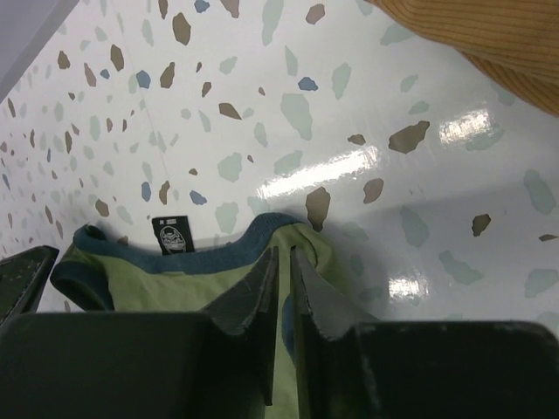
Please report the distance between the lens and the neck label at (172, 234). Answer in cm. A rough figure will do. 25
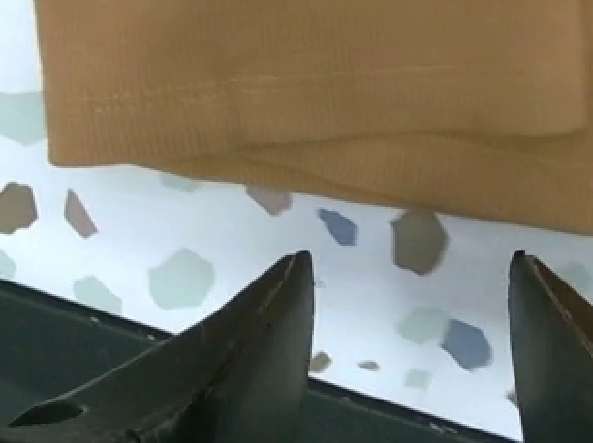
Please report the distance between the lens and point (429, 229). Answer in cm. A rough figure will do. 19
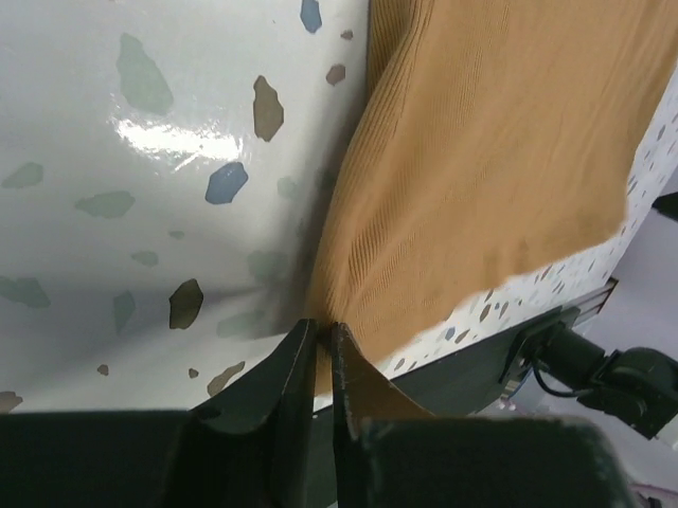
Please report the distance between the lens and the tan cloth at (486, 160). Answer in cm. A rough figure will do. 22
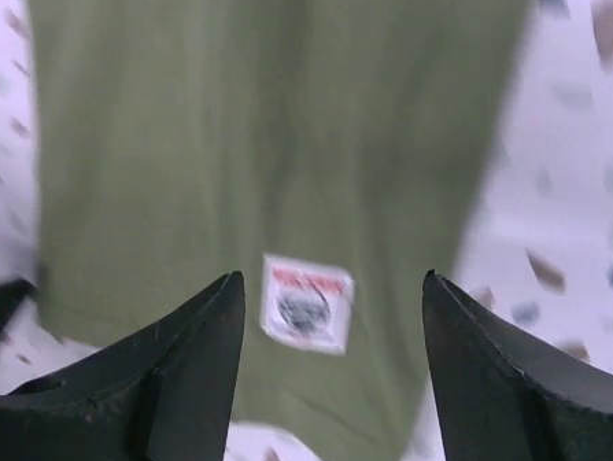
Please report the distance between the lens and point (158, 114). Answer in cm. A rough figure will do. 26
